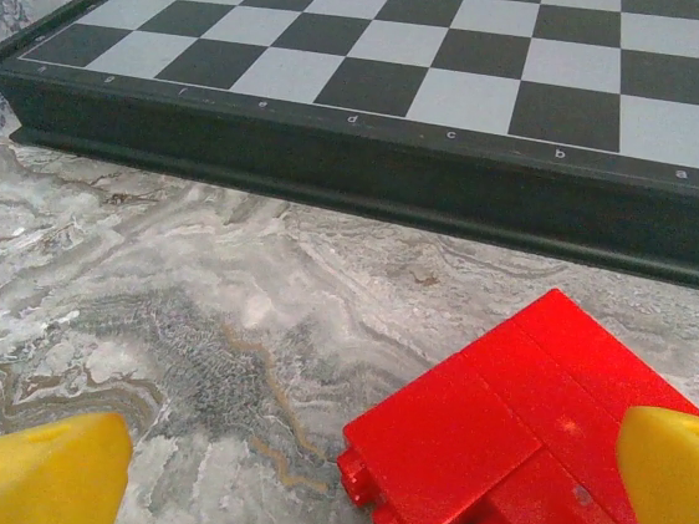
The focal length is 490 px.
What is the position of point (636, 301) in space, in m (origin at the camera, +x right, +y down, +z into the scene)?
(0.107, 0.015, 0.178)

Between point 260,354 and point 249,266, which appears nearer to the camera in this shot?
point 260,354

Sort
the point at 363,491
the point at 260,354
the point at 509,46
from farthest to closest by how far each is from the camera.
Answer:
1. the point at 509,46
2. the point at 260,354
3. the point at 363,491

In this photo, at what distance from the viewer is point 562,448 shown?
0.116 metres

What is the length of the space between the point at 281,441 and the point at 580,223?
0.132 m

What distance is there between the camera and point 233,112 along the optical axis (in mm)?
203

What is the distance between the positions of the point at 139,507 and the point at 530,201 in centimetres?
16.5

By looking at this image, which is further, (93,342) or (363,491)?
(93,342)

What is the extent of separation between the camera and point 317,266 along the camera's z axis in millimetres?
199

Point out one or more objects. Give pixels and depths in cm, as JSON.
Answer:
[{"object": "black-and-white chequered board", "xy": [393, 69], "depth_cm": 21.6}]

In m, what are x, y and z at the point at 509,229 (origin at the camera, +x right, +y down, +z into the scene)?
(0.064, -0.013, 0.195)

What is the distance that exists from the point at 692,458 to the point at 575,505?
1.73 inches

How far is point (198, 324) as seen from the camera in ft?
0.607

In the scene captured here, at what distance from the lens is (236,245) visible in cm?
21.0

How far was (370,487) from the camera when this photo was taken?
126 mm

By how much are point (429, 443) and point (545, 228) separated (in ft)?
0.350

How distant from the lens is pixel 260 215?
0.724 feet

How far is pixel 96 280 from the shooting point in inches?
8.00
